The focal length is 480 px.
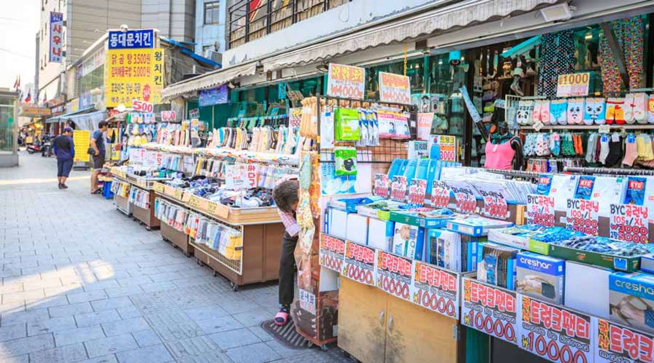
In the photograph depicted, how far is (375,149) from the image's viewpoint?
4758 mm

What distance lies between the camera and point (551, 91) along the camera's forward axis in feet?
24.6

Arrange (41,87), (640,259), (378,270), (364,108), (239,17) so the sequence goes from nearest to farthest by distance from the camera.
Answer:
(640,259), (378,270), (364,108), (239,17), (41,87)

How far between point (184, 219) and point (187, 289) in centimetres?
162

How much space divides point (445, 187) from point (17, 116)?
26762 mm

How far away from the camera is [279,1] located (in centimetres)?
1433

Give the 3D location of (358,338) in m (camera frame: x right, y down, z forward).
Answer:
(0.26, 1.29, 3.97)

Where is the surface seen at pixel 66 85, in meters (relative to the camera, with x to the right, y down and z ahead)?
(-23.11, -8.53, 42.81)

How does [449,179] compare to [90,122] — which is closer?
[449,179]

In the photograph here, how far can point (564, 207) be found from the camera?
3.08 metres

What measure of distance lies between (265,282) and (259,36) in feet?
35.5

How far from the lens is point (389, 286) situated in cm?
352

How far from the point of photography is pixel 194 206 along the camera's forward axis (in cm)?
696

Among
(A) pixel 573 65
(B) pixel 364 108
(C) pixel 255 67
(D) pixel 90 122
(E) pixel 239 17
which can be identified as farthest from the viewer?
(D) pixel 90 122

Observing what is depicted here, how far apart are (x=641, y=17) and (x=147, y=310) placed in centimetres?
742

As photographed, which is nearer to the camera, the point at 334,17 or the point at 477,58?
the point at 477,58

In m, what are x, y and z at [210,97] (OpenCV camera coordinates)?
(-3.25, -2.34, 13.45)

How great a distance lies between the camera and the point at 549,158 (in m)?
7.40

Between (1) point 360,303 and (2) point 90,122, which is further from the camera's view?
(2) point 90,122

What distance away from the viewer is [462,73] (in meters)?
8.59

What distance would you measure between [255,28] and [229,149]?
836 centimetres

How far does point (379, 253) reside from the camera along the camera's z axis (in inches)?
143

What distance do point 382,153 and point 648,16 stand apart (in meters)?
4.86
